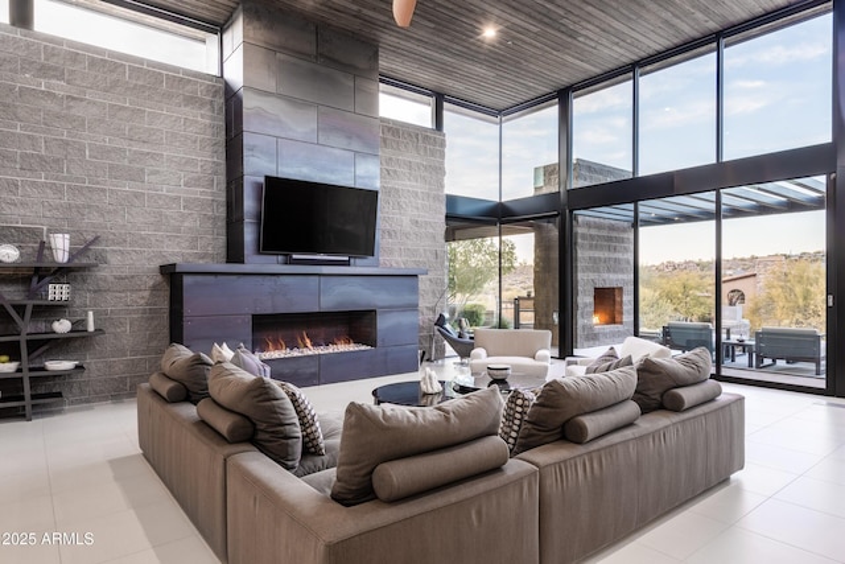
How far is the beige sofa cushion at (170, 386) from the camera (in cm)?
307.7
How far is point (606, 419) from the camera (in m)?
2.293
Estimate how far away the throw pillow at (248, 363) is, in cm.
344.3
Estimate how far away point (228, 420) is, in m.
2.293
